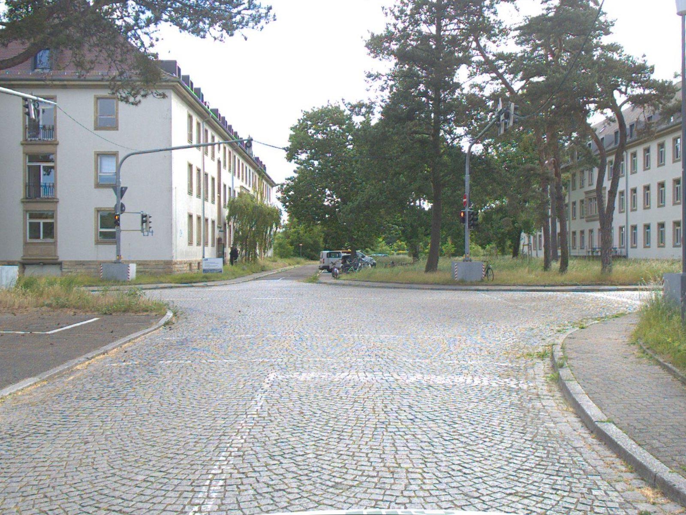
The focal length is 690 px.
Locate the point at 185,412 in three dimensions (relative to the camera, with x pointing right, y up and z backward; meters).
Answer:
(-1.61, -1.50, -7.13)

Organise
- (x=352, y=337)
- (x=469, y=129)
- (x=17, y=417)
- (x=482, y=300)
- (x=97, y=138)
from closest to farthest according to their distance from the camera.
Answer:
(x=17, y=417) < (x=352, y=337) < (x=482, y=300) < (x=469, y=129) < (x=97, y=138)

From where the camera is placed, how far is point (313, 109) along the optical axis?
56.5 meters

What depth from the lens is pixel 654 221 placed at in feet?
208

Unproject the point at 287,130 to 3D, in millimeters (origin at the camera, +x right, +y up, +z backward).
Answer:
(-4581, 9920, -56766)

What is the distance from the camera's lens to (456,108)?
37.8 m

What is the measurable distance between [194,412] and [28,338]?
7.29 m

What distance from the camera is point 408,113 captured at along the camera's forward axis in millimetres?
38789

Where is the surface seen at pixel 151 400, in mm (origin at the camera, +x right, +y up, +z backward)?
(-2079, -1478, -7590)

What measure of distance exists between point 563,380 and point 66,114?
141ft

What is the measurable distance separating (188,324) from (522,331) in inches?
294

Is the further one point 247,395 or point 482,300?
point 482,300

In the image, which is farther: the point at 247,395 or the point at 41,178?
the point at 41,178

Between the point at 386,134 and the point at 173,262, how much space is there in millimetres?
16300

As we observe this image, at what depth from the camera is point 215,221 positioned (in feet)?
197

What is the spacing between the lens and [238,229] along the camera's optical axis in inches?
2935

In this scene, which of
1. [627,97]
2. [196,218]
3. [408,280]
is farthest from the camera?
[196,218]

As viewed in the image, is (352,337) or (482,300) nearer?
(352,337)

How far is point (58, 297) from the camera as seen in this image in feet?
65.4

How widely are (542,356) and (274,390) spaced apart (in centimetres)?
495

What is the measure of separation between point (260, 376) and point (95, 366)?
10.2ft

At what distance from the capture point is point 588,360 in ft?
32.0

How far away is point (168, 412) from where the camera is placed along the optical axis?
6.93 m
